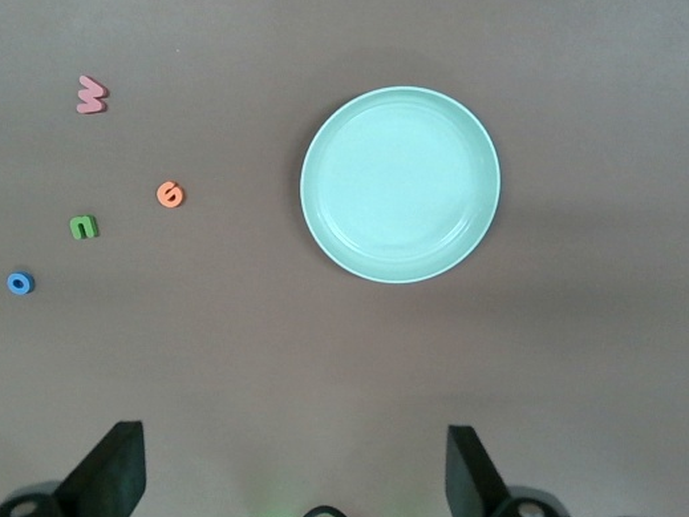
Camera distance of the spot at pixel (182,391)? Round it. 61 cm.
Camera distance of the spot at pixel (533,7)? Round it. 48 cm.
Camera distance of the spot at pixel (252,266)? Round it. 56 cm.
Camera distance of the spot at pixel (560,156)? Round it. 53 cm.
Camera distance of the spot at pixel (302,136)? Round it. 52 cm.
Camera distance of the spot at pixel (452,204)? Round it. 54 cm.
